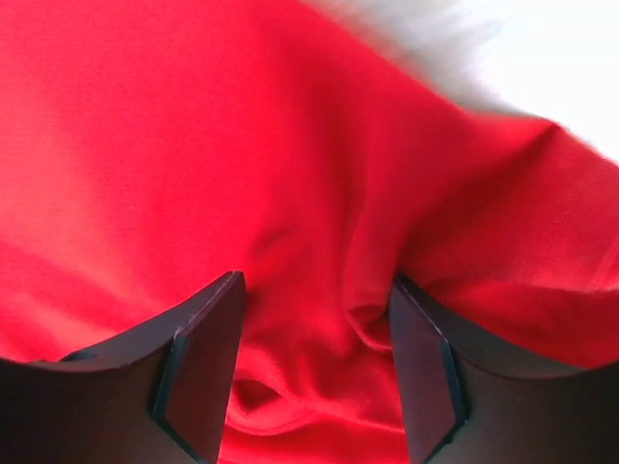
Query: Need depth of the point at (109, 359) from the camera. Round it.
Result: 3 in
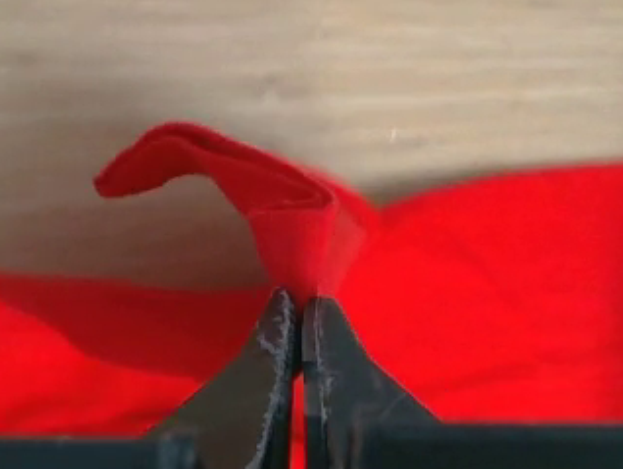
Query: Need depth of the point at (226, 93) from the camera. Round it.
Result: 13 in
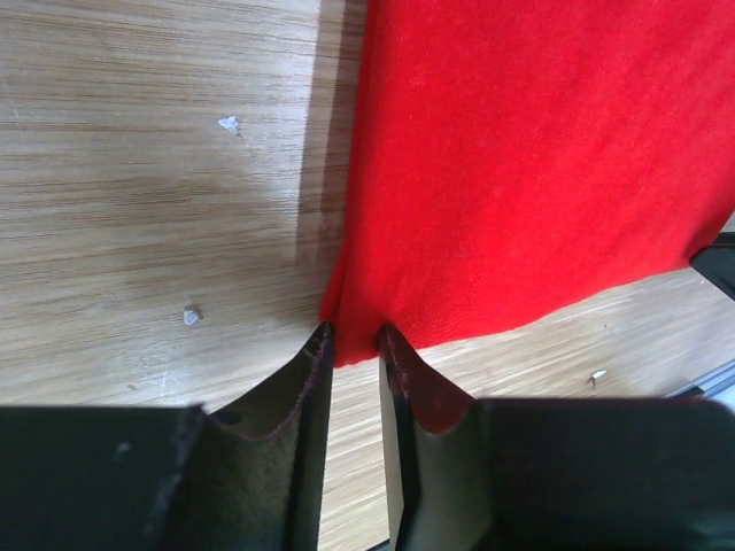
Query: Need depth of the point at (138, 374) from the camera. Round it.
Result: 5 in
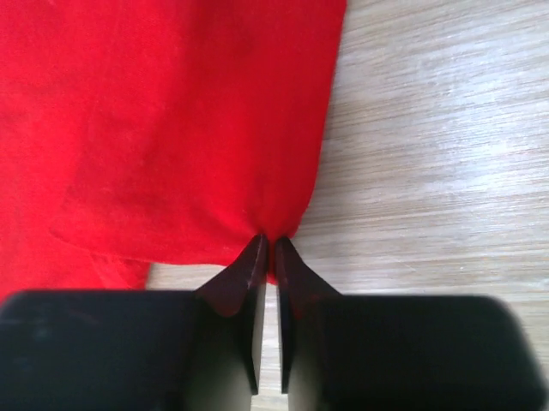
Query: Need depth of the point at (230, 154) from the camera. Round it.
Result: 5 in
